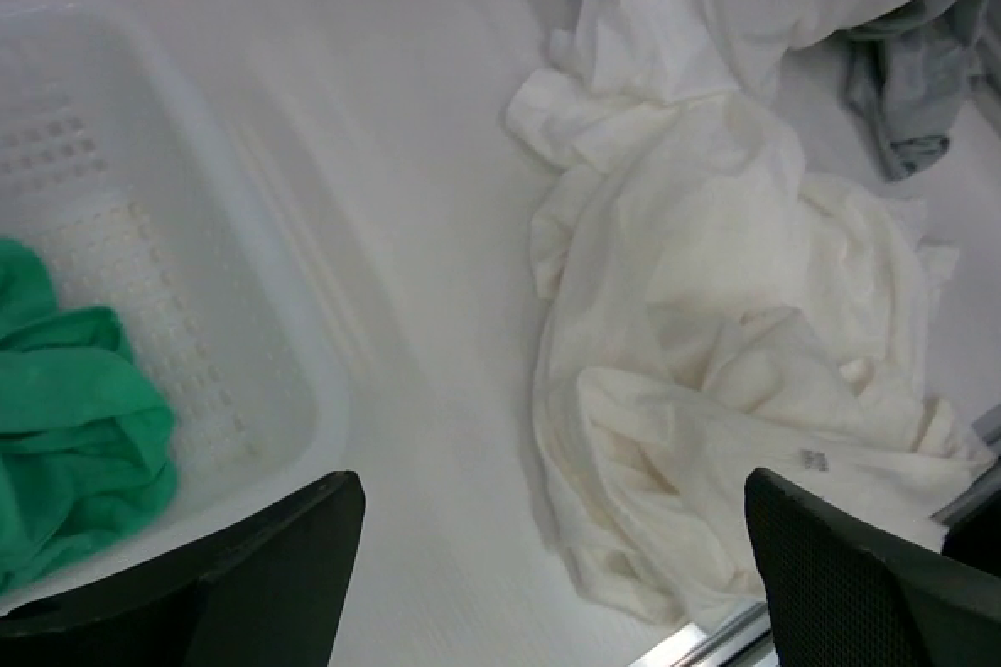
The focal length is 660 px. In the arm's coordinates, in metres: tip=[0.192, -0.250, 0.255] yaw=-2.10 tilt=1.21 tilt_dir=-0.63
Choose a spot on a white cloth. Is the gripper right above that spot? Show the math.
White cloth: at (743, 298)
Spot straight below the gripper: (445, 566)
Offset right in the image ≈ 0.183 m
Offset up in the image ≈ 0.172 m
Image right, in the arm's axes = (cos(yaw), sin(yaw)) = (cos(-2.10), sin(-2.10)) = (-0.505, -0.863)
Image up, in the arm's axes = (-sin(yaw), cos(yaw)) = (0.863, -0.505)
Move = offset right × image right + offset up × image up = 0.183 × (-0.505, -0.863) + 0.172 × (0.863, -0.505) = (0.056, -0.245) m
Goal = tip + move = (0.192, -0.250) + (0.056, -0.245) = (0.248, -0.495) m
Distance to move = √(0.056² + (-0.245)²) = 0.251 m
Lined up (within 0.02 m)? 0.251 ≥ 0.02, so no
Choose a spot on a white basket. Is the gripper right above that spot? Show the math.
White basket: at (120, 181)
Spot straight below the gripper: (445, 566)
Offset right in the image ≈ -0.198 m
Offset up in the image ≈ 0.210 m
Image right, in the arm's axes = (cos(yaw), sin(yaw)) = (cos(-2.10), sin(-2.10)) = (-0.505, -0.863)
Image up, in the arm's axes = (-sin(yaw), cos(yaw)) = (0.863, -0.505)
Move = offset right × image right + offset up × image up = -0.198 × (-0.505, -0.863) + 0.210 × (0.863, -0.505) = (0.281, 0.065) m
Goal = tip + move = (0.192, -0.250) + (0.281, 0.065) = (0.473, -0.185) m
Distance to move = √(0.281² + 0.065²) = 0.288 m
Lined up (within 0.02 m)? 0.288 ≥ 0.02, so no
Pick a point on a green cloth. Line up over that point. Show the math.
Green cloth: at (83, 424)
Spot straight below the gripper: (445, 566)
Offset right in the image ≈ -0.180 m
Offset up in the image ≈ 0.059 m
Image right, in the arm's axes = (cos(yaw), sin(yaw)) = (cos(-2.10), sin(-2.10)) = (-0.505, -0.863)
Image up, in the arm's axes = (-sin(yaw), cos(yaw)) = (0.863, -0.505)
Move = offset right × image right + offset up × image up = -0.180 × (-0.505, -0.863) + 0.059 × (0.863, -0.505) = (0.142, 0.126) m
Goal = tip + move = (0.192, -0.250) + (0.142, 0.126) = (0.334, -0.124) m
Distance to move = √(0.142² + 0.126²) = 0.190 m
Lined up before moving (within 0.02 m)? 0.190 ≥ 0.02, so no
